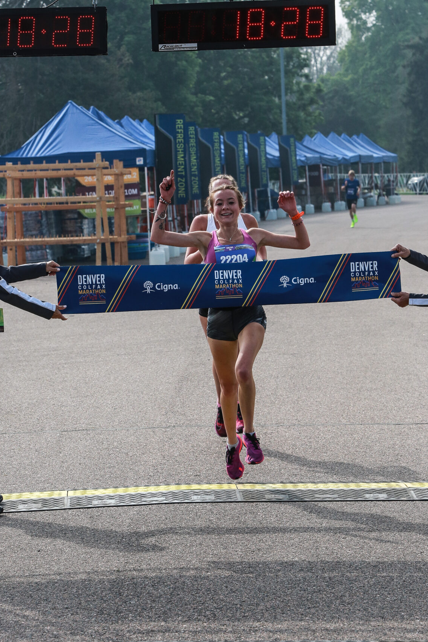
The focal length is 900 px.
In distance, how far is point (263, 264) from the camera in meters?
6.17

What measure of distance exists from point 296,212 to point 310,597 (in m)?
2.72

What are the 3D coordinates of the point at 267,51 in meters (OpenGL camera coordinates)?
(3.95, 19.87, -66.27)

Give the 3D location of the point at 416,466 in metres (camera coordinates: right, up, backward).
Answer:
(1.40, -1.01, -6.22)

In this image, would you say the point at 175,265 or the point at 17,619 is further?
the point at 175,265

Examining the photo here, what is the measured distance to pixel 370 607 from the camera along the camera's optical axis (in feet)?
13.4

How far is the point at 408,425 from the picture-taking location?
23.8 ft

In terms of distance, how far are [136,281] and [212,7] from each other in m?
4.86

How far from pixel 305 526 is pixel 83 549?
4.16 ft

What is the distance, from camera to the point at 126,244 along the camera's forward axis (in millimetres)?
21606

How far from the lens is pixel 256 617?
13.2 feet

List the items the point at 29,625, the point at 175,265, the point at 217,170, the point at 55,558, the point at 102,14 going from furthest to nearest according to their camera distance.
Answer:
the point at 217,170, the point at 102,14, the point at 175,265, the point at 55,558, the point at 29,625

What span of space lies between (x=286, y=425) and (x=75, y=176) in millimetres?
14397

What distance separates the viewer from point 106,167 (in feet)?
66.6

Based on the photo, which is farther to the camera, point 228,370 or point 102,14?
point 102,14

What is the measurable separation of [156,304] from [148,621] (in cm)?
263

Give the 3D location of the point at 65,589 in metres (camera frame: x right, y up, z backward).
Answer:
(-0.73, -1.31, -4.40)

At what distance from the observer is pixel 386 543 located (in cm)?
486

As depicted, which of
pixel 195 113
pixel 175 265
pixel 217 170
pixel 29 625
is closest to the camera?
pixel 29 625

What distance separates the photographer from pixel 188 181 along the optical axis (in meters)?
23.9

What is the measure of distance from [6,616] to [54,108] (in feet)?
170

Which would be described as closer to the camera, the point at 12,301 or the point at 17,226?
the point at 12,301

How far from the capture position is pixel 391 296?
20.6 ft
